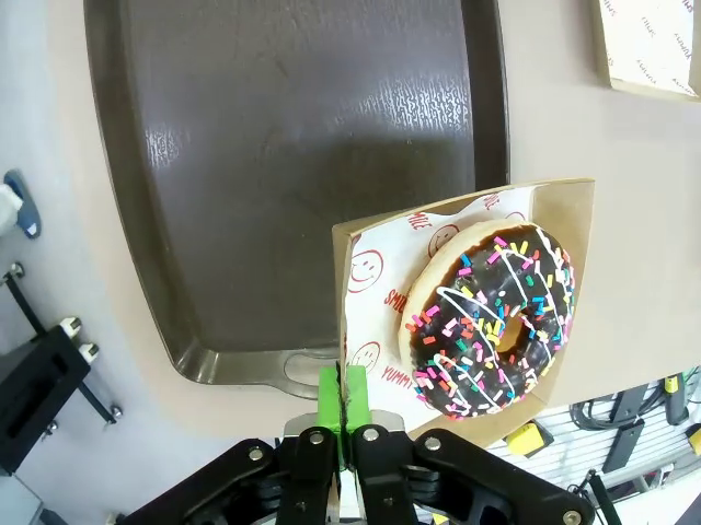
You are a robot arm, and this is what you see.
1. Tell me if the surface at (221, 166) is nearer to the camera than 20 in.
yep
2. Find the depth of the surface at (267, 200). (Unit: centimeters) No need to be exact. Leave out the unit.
29
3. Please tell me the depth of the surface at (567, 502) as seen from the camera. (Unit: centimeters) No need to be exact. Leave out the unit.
7
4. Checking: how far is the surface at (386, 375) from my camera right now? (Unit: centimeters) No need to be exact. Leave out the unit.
15
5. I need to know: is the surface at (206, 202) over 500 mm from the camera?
nope
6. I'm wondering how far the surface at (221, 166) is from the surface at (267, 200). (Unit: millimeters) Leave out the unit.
43
